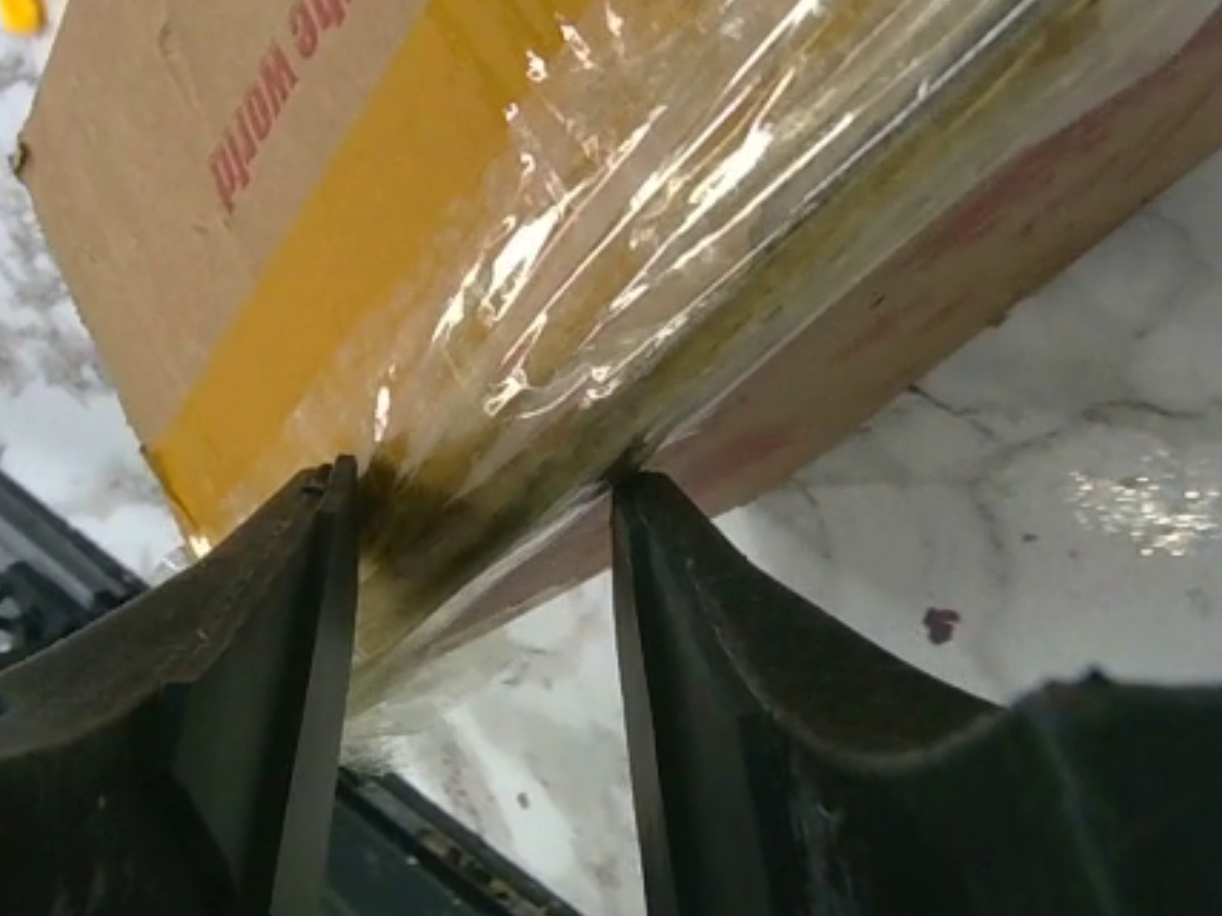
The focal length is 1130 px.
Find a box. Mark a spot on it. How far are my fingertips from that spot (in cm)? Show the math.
Where the fingertips would meet: pixel (494, 496), depth ~ 14.9 cm
Box: pixel (590, 55), depth ~ 11.8 cm
Forward = object depth - fingertip depth = 11.8 - 14.9 = -3.1 cm
Right of the fingertips ~ 1.1 cm
Down from the fingertips ~ -5.0 cm
Distance = sqrt(forward**2 + right**2 + down**2) = sqrt((-3.1)**2 + 1.1**2 + (-5.0)**2) = 6.0 cm
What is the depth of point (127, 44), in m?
0.175
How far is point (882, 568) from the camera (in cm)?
25.4
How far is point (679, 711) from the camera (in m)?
0.093
